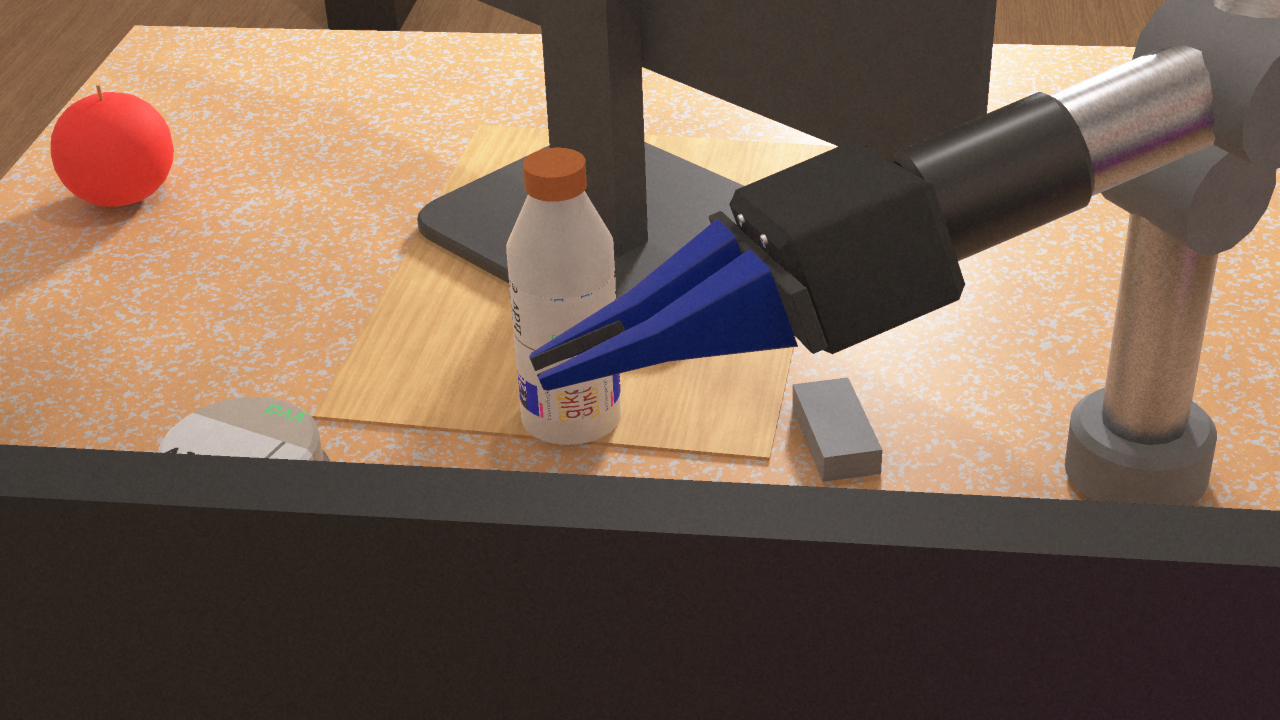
Prompt: what is distance of the bottle @ (x=560, y=294) to the camera
Measure in mm. Format: JSON
Response: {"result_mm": 855}

Prompt: Now find how far the spot at (x=614, y=414) is from the spot at (x=72, y=451). Measure in mm. Format: JSON
Response: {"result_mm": 486}

Prompt: Less than 2100 mm between the lens and the monitor @ (x=742, y=60)? Format: JSON
Response: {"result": true}

Prompt: I'd like the distance from the camera to the spot at (x=193, y=128). Measure in mm. Format: JSON
Response: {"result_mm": 1222}

Prompt: Checking: how far is the spot at (x=614, y=414) from my camera right now? Measure in mm. Format: JSON
Response: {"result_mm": 913}

